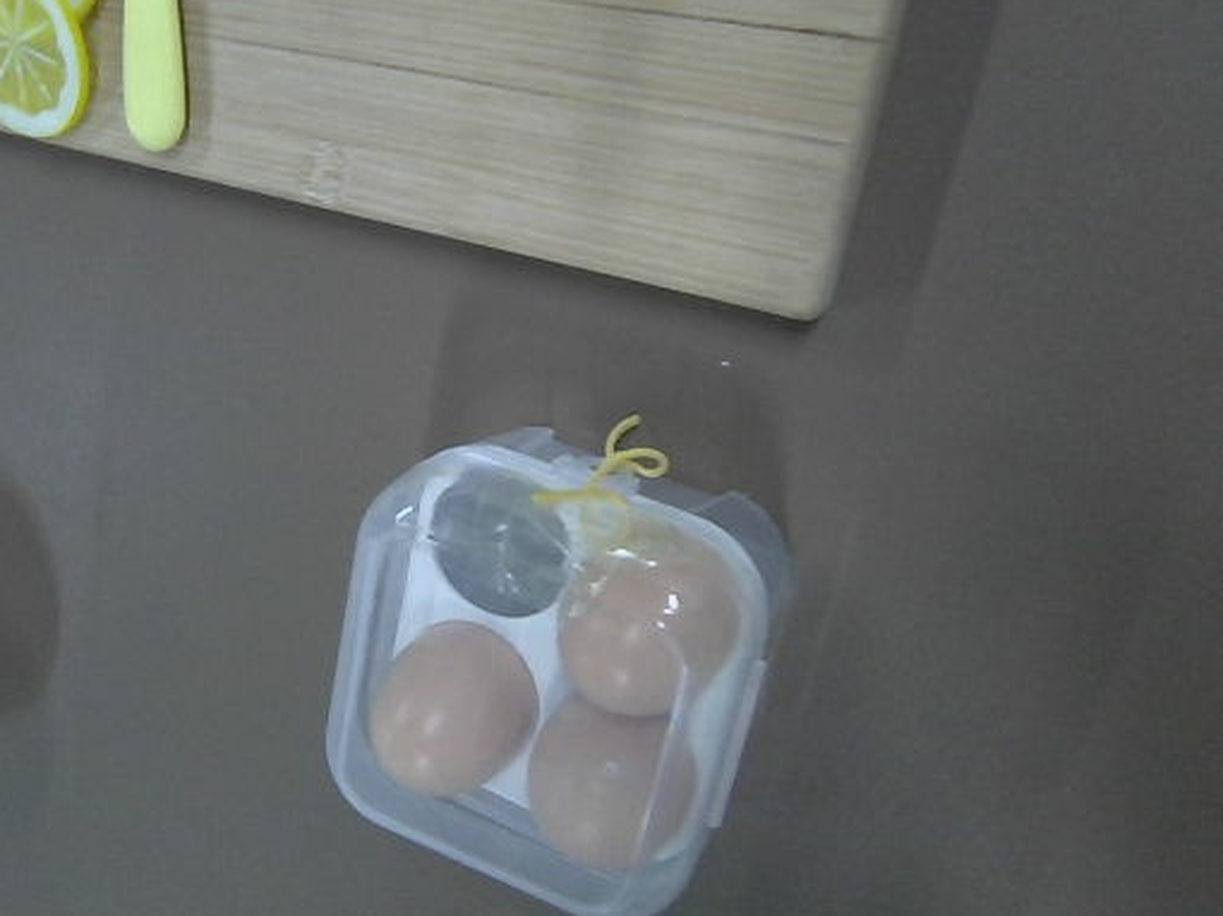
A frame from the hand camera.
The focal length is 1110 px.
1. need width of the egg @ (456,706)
1.8 in.
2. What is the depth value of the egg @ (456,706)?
11.5 in.
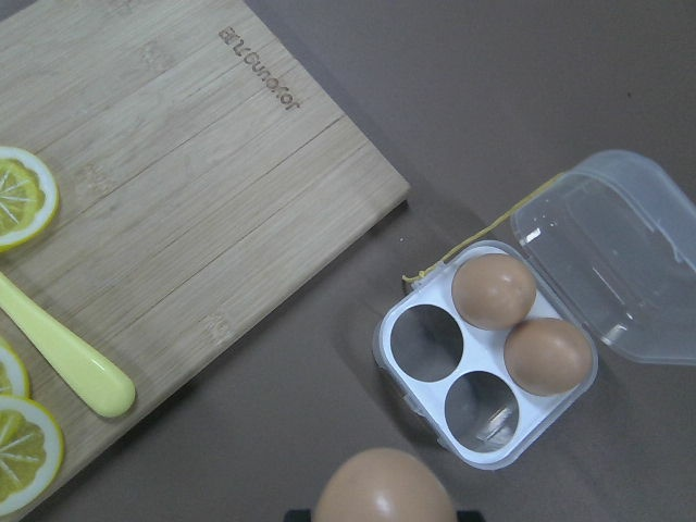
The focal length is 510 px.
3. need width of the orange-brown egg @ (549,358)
1.7 in.
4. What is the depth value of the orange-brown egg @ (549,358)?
10.3 in.
